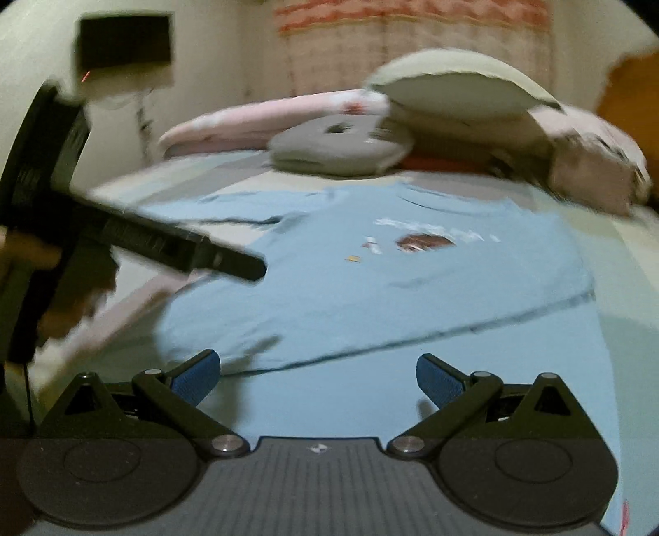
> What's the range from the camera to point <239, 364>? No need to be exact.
20 cm from the camera.
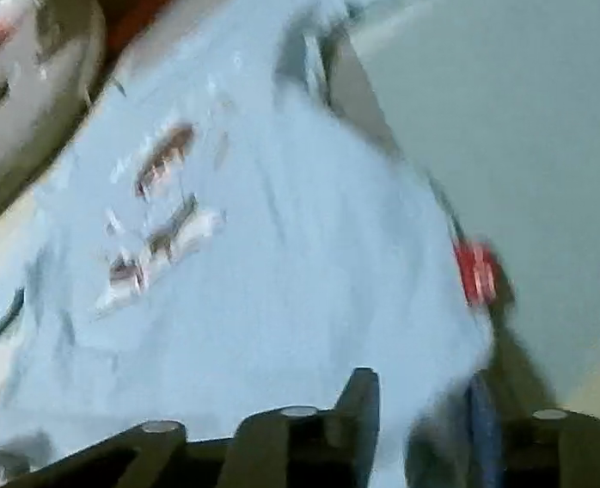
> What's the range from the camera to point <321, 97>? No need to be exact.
35 cm from the camera.
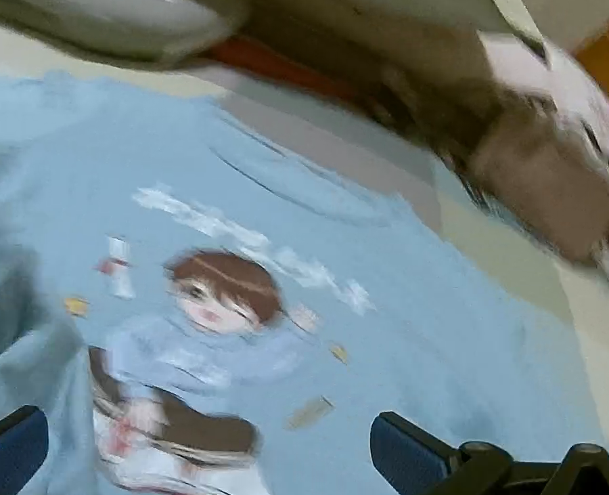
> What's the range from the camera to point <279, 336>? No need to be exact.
26 cm from the camera.
